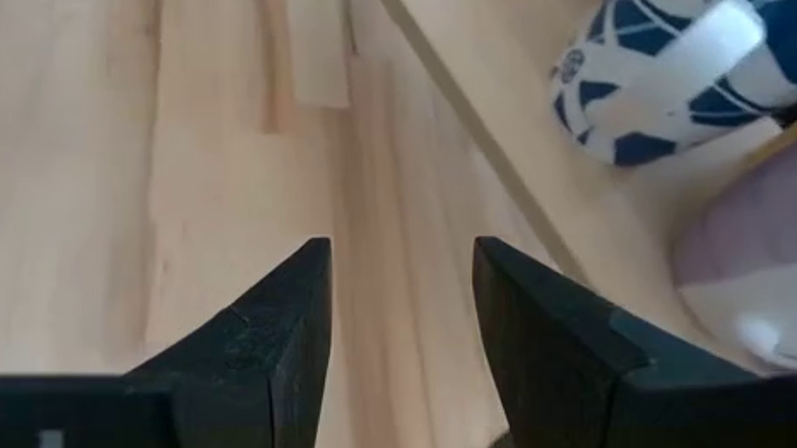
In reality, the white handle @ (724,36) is 0.018 meters wide.
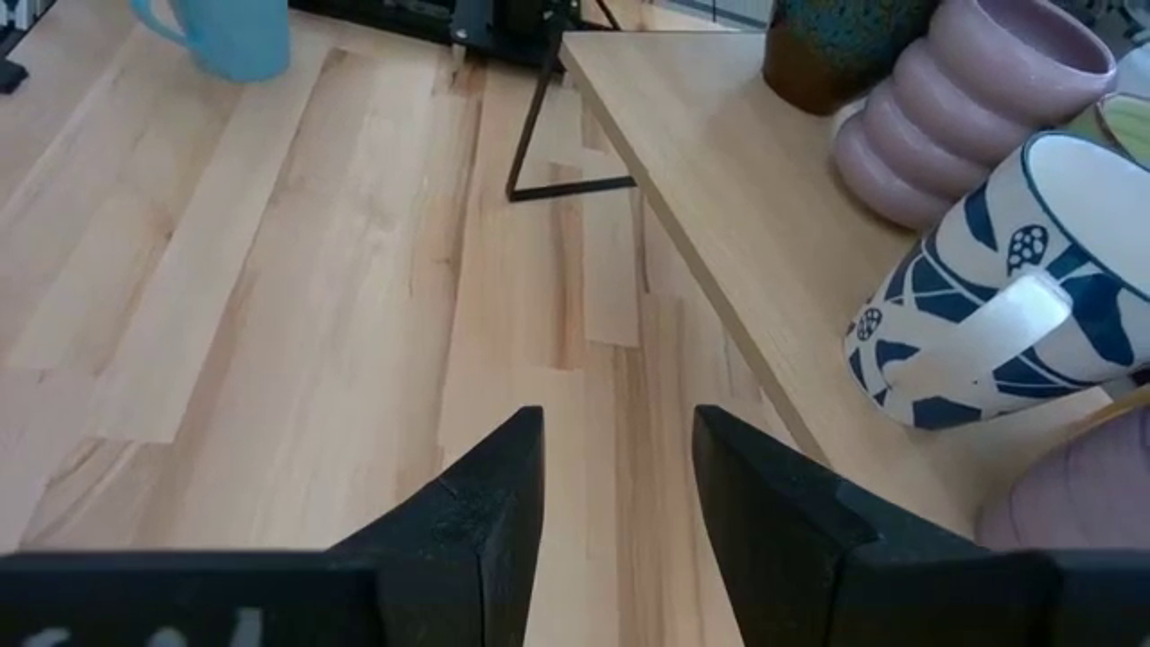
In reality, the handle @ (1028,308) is 0.017 meters wide.
